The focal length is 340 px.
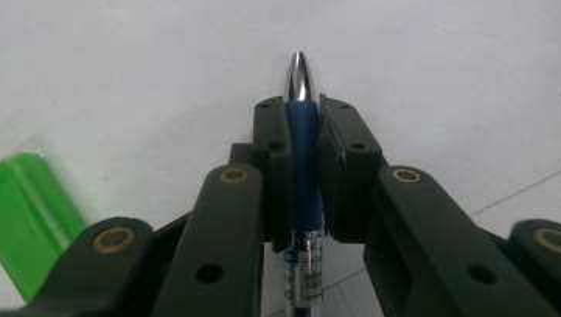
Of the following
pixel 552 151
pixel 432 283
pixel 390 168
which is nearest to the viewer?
pixel 432 283

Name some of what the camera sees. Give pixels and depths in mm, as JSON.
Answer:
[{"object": "green block", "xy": [17, 215], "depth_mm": 96}, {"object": "white table cover", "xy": [452, 66], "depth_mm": 109}, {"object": "pen", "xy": [303, 176], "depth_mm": 95}]

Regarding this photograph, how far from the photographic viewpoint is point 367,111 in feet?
0.358

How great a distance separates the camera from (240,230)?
2.43 inches

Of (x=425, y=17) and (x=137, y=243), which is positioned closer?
(x=137, y=243)

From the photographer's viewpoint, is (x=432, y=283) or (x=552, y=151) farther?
(x=552, y=151)

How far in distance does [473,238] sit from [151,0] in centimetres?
11.6

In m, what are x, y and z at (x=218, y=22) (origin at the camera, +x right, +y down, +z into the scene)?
(-0.021, -0.045, 0.112)

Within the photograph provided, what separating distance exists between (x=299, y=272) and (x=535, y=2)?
114 millimetres

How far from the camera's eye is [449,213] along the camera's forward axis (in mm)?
67

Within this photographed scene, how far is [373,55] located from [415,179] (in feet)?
0.164

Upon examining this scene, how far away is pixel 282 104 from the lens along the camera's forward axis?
98 millimetres

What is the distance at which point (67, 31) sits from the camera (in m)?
0.113

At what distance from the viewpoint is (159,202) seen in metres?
0.110

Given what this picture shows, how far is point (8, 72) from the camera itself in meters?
0.113

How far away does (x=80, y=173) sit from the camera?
0.364ft

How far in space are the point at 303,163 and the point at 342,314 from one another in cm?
5.1

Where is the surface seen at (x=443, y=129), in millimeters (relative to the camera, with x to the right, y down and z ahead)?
(52, -9, 108)
